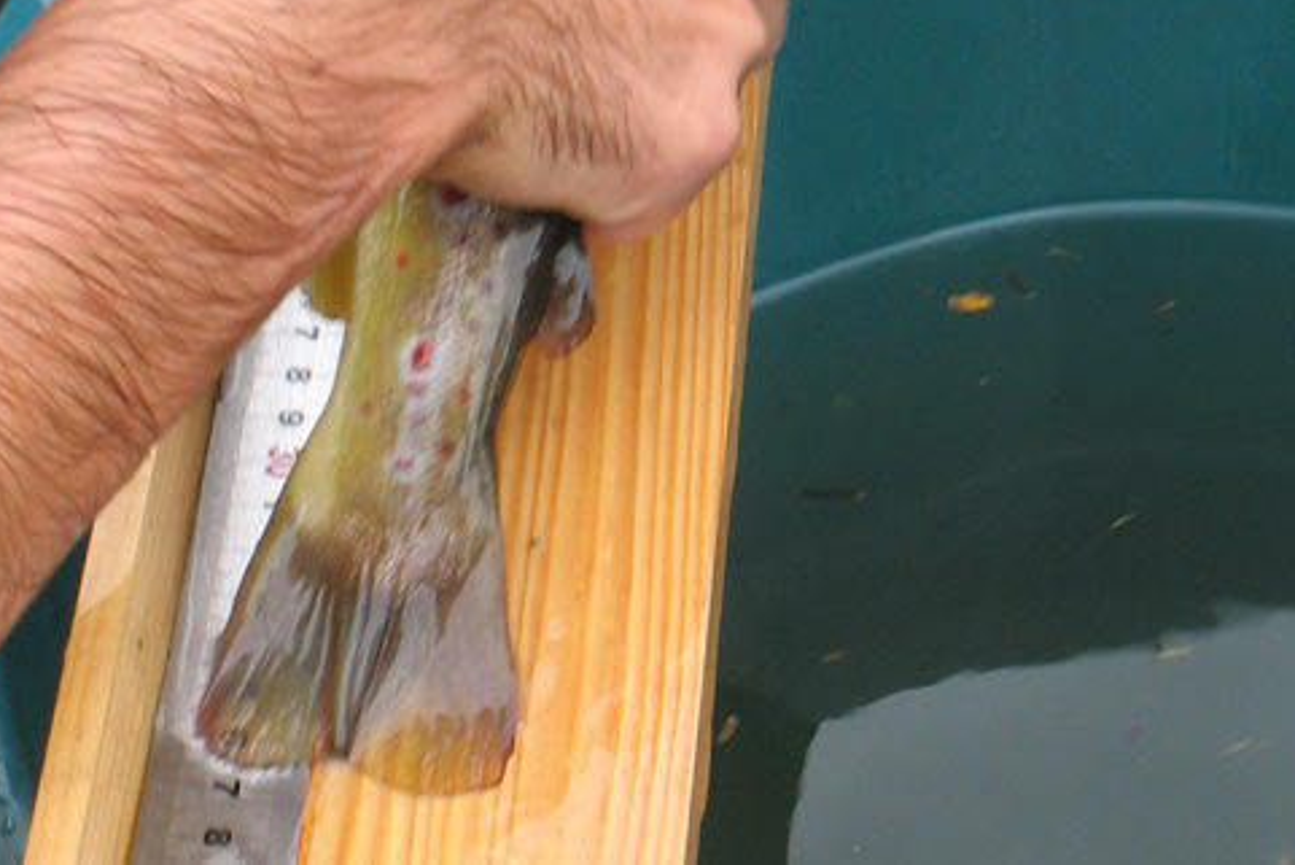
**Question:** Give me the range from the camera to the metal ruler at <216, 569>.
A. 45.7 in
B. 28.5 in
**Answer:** B.

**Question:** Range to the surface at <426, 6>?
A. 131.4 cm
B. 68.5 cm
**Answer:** B.

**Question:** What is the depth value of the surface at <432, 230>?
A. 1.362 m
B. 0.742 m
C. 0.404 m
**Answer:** B.

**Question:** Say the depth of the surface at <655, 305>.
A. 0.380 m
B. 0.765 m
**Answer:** B.

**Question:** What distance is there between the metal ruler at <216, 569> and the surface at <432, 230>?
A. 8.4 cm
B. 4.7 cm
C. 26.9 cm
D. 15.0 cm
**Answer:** A.

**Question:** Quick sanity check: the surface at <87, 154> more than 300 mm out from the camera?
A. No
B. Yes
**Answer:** B.

